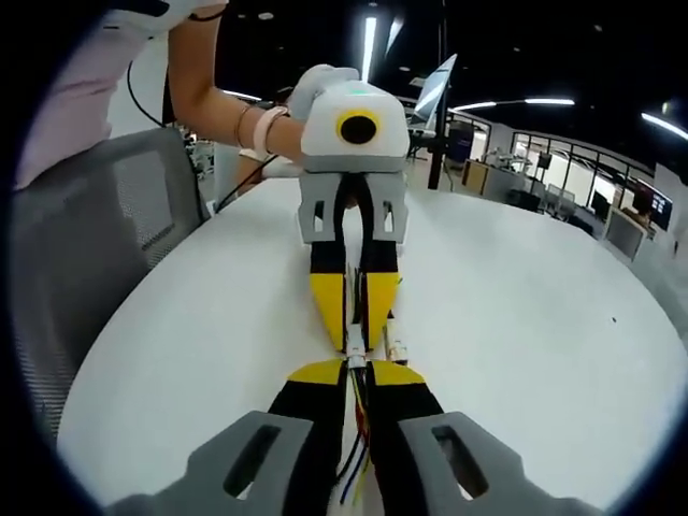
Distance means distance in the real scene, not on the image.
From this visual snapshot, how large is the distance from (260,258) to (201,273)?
0.064 meters

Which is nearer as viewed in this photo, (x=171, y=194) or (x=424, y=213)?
(x=171, y=194)

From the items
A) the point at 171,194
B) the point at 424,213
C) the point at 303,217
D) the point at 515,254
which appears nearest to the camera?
the point at 303,217

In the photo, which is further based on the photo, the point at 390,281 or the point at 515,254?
the point at 515,254

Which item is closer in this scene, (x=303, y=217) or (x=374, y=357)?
(x=374, y=357)

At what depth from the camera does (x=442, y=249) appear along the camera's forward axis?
0.266 m

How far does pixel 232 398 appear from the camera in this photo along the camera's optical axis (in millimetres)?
96

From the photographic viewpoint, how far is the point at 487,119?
14.944 ft

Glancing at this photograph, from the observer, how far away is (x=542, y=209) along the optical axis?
344.5 cm

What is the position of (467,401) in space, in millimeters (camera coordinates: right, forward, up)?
(70, 104, -84)

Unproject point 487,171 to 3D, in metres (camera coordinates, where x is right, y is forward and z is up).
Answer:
(2.875, 3.862, 1.898)

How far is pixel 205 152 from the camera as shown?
10.780 ft

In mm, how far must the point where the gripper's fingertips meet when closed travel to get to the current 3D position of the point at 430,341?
48

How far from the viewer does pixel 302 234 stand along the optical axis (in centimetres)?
15.1

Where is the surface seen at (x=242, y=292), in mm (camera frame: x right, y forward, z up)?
(-90, 172, -26)

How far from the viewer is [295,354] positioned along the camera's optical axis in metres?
0.130

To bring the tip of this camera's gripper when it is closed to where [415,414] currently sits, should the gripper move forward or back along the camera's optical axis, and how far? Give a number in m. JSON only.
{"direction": "back", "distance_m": 0.063}

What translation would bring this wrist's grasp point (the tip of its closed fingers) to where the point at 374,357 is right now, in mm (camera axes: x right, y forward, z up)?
(4, 5, -5)

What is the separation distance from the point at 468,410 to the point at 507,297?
14.1 centimetres

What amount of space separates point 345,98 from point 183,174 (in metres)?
0.283

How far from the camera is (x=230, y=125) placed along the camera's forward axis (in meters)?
0.257

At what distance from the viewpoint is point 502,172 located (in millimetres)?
3786

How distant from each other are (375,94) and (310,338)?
0.161 m

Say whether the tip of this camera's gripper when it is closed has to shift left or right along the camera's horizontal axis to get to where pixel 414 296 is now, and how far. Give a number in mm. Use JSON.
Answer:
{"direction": "right", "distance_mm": 43}

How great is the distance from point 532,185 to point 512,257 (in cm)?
539.7

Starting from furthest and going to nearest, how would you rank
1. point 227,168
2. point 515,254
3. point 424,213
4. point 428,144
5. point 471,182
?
point 471,182
point 227,168
point 428,144
point 424,213
point 515,254

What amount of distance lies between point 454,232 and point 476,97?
6247mm
